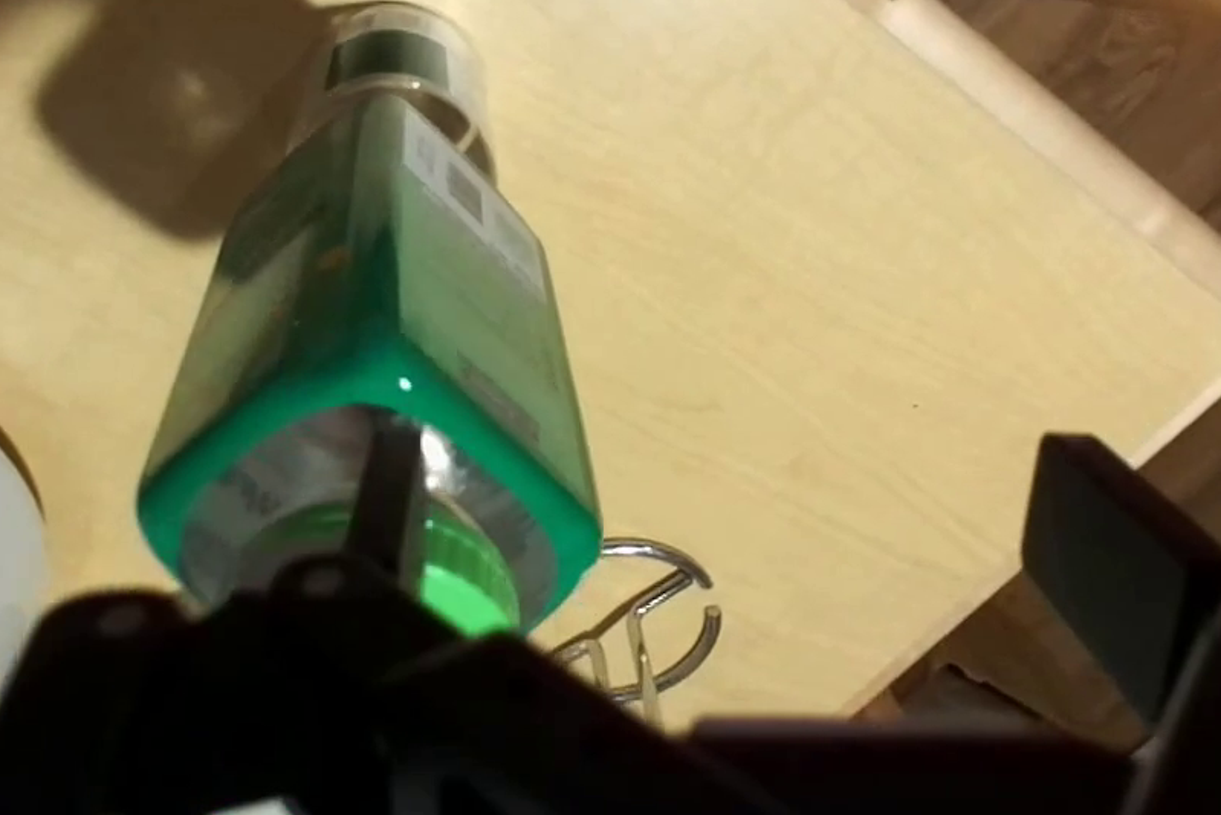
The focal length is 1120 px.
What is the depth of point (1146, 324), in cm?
62.3
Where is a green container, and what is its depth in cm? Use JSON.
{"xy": [379, 309], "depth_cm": 23.4}
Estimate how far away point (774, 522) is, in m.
0.673
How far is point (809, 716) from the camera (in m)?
0.766
